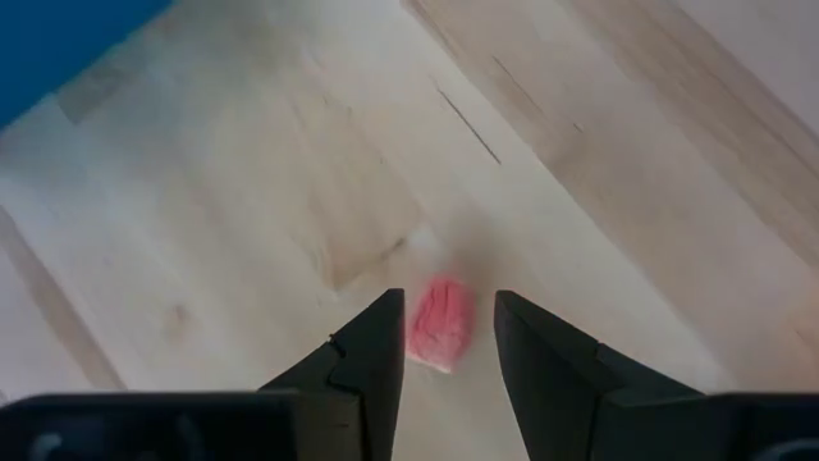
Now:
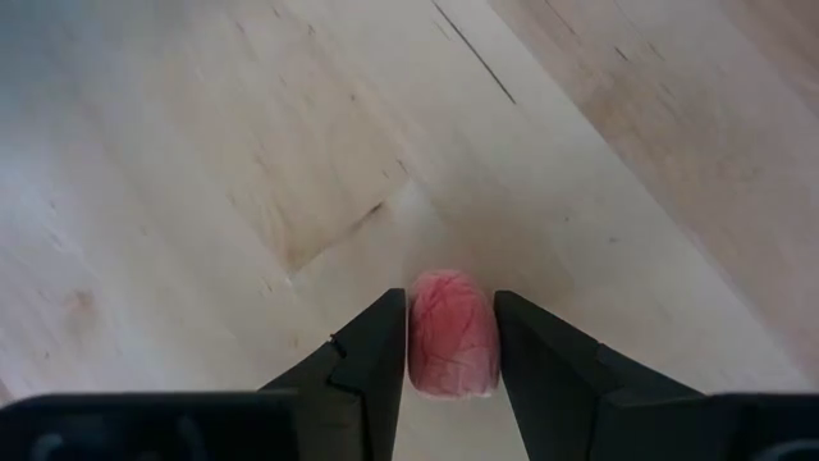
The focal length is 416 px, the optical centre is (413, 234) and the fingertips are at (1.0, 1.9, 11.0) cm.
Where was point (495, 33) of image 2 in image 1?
[483, 111]
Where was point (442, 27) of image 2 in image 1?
[445, 107]
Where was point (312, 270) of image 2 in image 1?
[352, 289]
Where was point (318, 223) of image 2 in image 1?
[355, 253]
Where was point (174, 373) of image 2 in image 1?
[248, 369]
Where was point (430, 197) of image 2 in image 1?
[438, 235]
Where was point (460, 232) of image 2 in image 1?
[461, 261]
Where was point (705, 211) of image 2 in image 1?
[643, 246]
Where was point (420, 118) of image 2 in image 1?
[430, 175]
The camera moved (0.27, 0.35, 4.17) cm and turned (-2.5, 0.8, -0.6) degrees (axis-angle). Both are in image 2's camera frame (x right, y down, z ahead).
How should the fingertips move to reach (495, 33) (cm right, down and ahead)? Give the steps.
Same point in image 1: (483, 111)
Lens distortion: small
Corrected for the turn = (483, 111) rotated by (2.5, -0.8, 0.6) degrees = (479, 92)
Parallax in y = 92 − 33 = 59 px
Pixels from centre = 92 − 234 = -142 px
Depth = (focal length × move down − pixels from centre × move ahead) / parallax = (416 × 0.35 − (-142) × 4.17) / 59 = (145.6 − (-592.14)) / 59 = 737.74 / 59 = 12.5 cm
Right of the camera = (x − centre x) × depth / focal length = (495 − 413) × 12.5 / 416 = 2.5 cm
Down from the camera = (y − centre y) × depth / focal length = (33 − 234) × 12.5 / 416 = -6.0 cm
Offset = (right, down, depth) − fingertips = (2.5, -6.0, 12.5) − (1.0, 1.9, 11.0) = (1.5, -7.9, 1.5) cm
Between the fingers? no
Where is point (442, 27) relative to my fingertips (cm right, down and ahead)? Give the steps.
Same point in image 1: (445, 107)
Lens distortion: small
Corrected for the turn = (445, 107) rotated by (2.5, -0.8, 0.6) degrees = (441, 87)
Parallax in y = 87 − 27 = 60 px
Pixels from centre = 87 − 234 = -147 px
Depth = (focal length × move down − pixels from centre × move ahead) / parallax = (416 × 0.35 − (-147) × 4.17) / 60 = (145.6 − (-612.99)) / 60 = 758.59 / 60 = 12.6 cm
Right of the camera = (x − centre x) × depth / focal length = (442 − 413) × 12.6 / 416 = 0.9 cm
Down from the camera = (y − centre y) × depth / focal length = (27 − 234) × 12.6 / 416 = -6.3 cm
Offset = (right, down, depth) − fingertips = (0.9, -6.3, 12.6) − (1.0, 1.9, 11.0) = (-0.1, -8.2, 1.6) cm
Between the fingers? no
